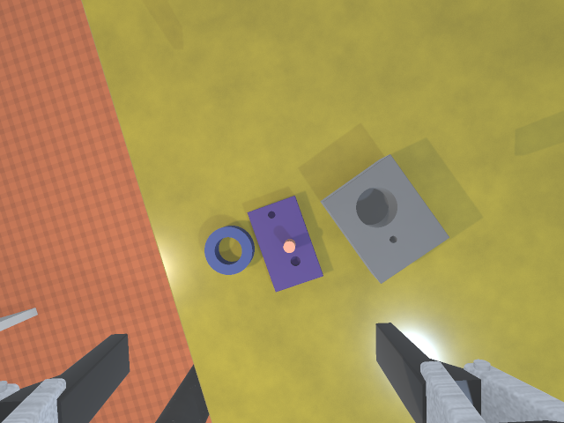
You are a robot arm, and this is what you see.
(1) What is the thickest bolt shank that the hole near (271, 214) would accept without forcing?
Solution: 0.8cm.
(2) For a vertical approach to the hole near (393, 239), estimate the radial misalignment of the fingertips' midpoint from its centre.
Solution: 11.6cm.
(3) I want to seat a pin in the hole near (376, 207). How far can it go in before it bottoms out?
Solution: 3.7cm.
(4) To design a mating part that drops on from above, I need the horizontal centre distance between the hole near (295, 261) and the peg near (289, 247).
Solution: 2.0cm.
